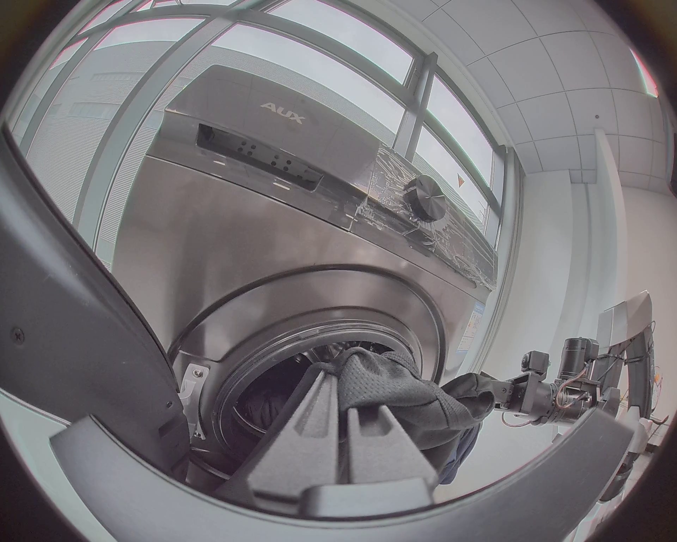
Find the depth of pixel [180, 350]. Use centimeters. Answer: 13.9 cm
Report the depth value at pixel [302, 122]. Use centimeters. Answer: 14.3 cm
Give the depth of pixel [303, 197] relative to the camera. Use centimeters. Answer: 15.7 cm
